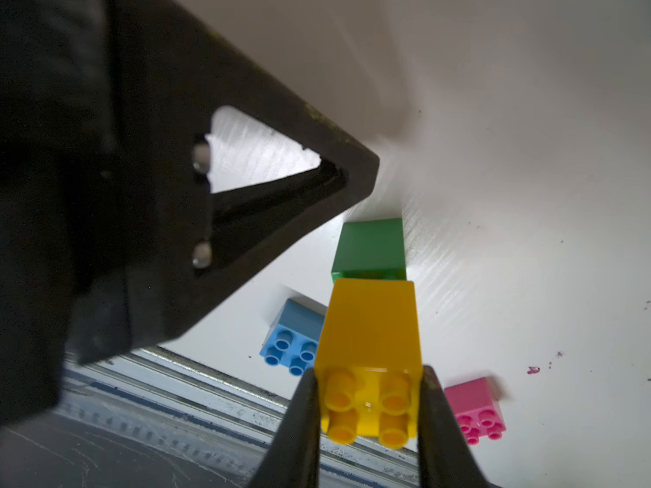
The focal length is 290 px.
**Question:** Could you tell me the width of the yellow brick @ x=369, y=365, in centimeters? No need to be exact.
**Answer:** 3 centimeters

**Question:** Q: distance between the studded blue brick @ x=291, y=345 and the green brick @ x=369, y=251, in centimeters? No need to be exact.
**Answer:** 8 centimeters

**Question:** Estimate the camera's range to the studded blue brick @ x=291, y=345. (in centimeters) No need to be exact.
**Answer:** 17 centimeters

